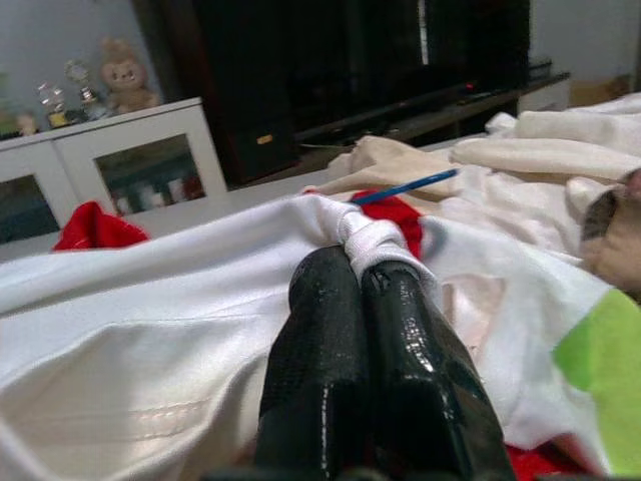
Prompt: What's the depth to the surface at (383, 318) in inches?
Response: The surface at (383, 318) sits about 2.6 inches away.

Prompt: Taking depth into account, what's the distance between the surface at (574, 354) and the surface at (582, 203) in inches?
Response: Straight line: 6.4 inches.

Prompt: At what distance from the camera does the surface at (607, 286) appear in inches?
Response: About 7.0 inches.

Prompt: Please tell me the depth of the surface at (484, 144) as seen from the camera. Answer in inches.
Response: The surface at (484, 144) sits about 17.2 inches away.

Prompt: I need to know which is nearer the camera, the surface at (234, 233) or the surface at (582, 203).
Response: the surface at (234, 233)

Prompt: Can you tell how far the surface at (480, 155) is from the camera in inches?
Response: It's 16.6 inches away.

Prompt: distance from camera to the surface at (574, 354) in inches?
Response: Its depth is about 6.4 inches.

